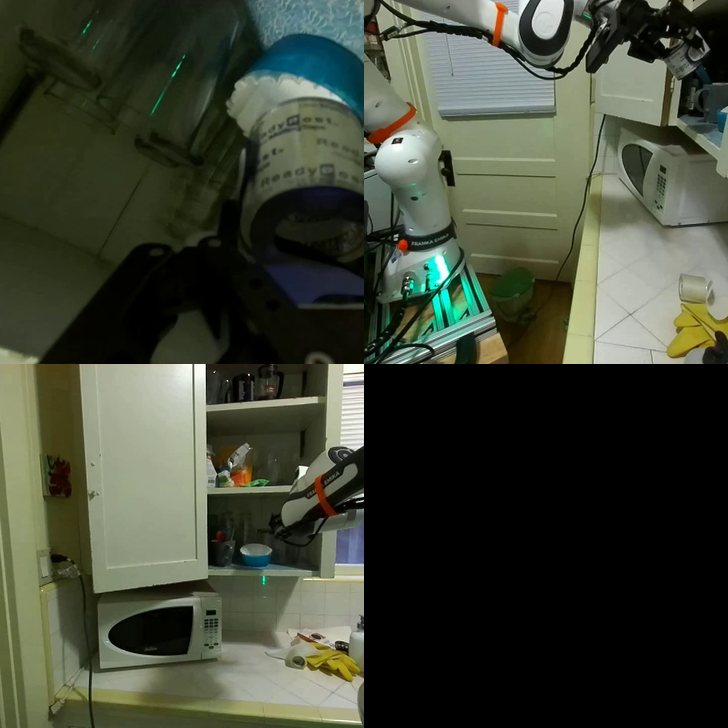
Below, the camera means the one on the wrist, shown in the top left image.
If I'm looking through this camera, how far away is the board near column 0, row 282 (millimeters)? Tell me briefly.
Maybe 248 millimeters.
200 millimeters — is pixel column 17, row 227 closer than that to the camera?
no
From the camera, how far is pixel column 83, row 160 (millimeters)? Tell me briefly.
That's 474 millimeters.
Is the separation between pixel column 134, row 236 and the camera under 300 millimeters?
no
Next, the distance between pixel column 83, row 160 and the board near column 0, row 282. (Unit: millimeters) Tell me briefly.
Estimated: 244 millimeters.
